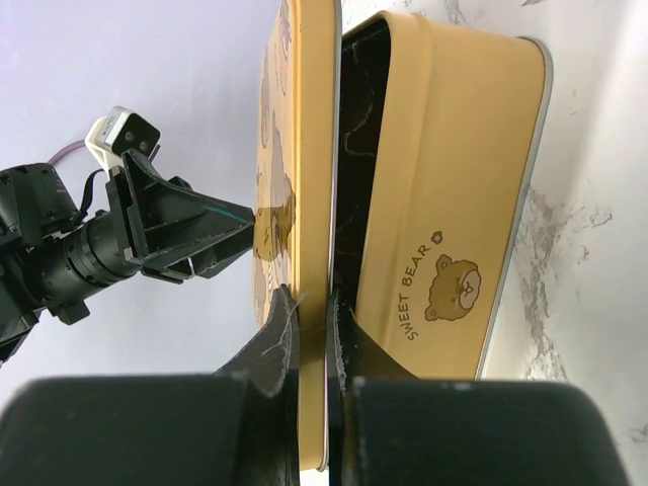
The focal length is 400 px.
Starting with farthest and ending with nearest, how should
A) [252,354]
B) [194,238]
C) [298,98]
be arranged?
[194,238] > [298,98] > [252,354]

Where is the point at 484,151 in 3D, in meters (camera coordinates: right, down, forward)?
(0.054, -0.031, 0.131)

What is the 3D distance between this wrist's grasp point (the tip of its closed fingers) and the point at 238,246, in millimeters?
192

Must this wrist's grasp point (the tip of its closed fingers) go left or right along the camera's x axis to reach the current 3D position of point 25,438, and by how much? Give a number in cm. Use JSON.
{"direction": "left", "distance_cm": 2.1}

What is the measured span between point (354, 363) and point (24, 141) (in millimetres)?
496

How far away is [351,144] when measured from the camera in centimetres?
16.7

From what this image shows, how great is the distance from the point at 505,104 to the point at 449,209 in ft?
0.125

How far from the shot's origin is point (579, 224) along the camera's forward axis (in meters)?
0.119

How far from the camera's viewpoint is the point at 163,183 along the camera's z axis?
29.5cm

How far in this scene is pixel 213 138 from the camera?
0.463 m

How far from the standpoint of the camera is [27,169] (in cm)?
32.2

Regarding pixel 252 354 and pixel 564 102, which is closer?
pixel 252 354

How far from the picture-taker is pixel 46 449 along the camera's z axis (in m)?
0.030

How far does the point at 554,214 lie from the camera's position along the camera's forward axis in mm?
128

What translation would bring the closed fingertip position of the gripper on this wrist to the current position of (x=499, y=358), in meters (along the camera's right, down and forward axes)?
(0.070, 0.023, 0.001)

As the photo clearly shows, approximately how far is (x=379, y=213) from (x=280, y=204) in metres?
0.043

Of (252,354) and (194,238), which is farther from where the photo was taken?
(194,238)

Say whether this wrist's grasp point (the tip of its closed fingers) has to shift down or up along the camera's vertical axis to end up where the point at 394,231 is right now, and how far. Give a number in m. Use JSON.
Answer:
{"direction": "up", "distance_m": 0.025}

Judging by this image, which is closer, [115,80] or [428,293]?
[428,293]

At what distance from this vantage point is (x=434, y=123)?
0.404 feet

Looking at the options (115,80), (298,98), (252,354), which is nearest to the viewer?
(252,354)

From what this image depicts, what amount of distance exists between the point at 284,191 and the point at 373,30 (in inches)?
2.51

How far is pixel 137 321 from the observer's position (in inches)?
21.61

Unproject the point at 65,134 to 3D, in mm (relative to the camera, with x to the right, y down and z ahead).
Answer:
(-282, -121, 429)

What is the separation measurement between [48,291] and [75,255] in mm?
41

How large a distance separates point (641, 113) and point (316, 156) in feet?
0.285

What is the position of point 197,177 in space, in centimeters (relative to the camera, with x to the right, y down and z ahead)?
(-15.0, -8.0, 47.8)
